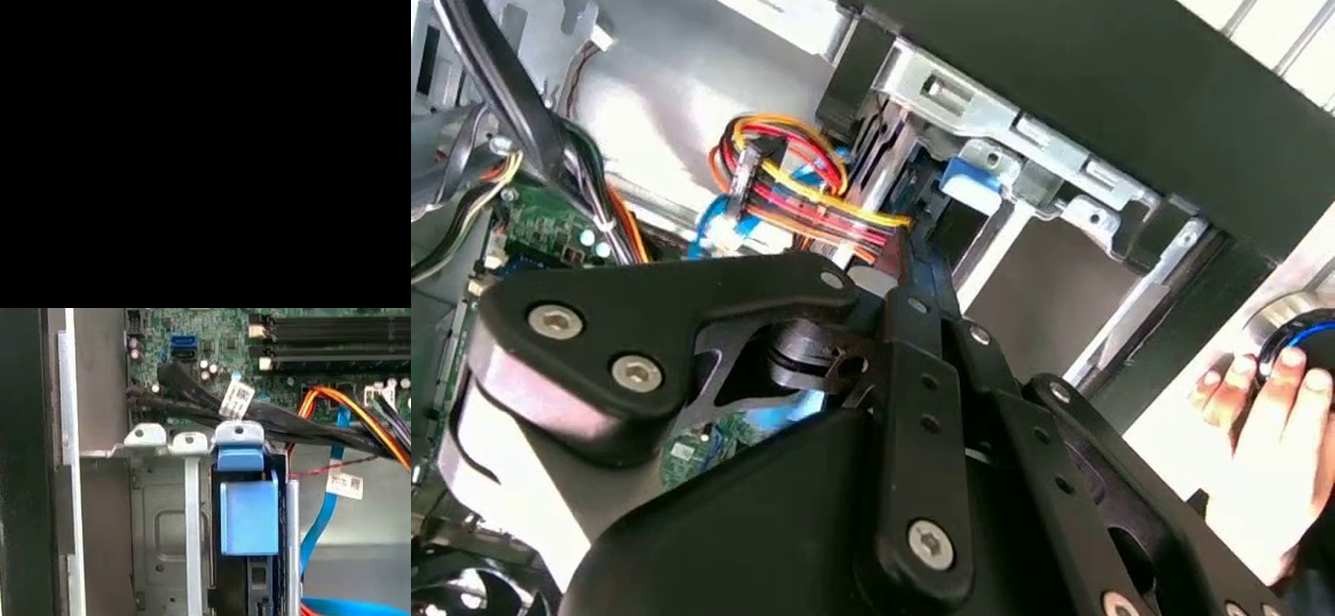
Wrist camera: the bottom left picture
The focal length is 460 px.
**What distance is there between the surface at (129,489) and the motherboard at (333,317), in centimeters? Answer in JSON.**
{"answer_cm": 17.9}

**So how far is the surface at (290,611) from the cage at (151,502), in centimeters? Answer in JSON.**
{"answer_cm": 17.1}

**The disk at (253,594) to the surface at (243,466), how far, in centimeters? Answer in JSON.**
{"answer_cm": 4.9}

**What's nearer the camera in this picture, the disk at (253,594) or the motherboard at (333,317)? Answer in JSON.**
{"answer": "disk"}

**Could you estimate how far the cage at (151,502) is from the camera, in centimeters? Answer in JSON.**
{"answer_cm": 32.5}

**Order the surface at (243,466) and the surface at (129,489) by distance to the camera: which is closest? Answer in JSON.**
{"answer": "surface at (243,466)"}

